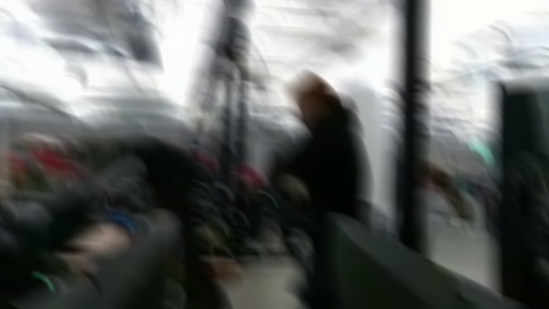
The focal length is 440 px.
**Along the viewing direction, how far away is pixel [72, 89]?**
That's 5.45 m.

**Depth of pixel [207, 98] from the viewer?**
Pixel [207, 98] sits about 5.51 m away.

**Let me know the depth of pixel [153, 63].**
Roughly 5.48 m.

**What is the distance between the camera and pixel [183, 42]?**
About 5.34 m from the camera.

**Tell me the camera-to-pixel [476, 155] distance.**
About 5.38 m from the camera.

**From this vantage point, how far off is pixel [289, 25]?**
The camera is 5.02 m from pixel [289, 25].

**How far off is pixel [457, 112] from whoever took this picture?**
Approximately 5.46 m.

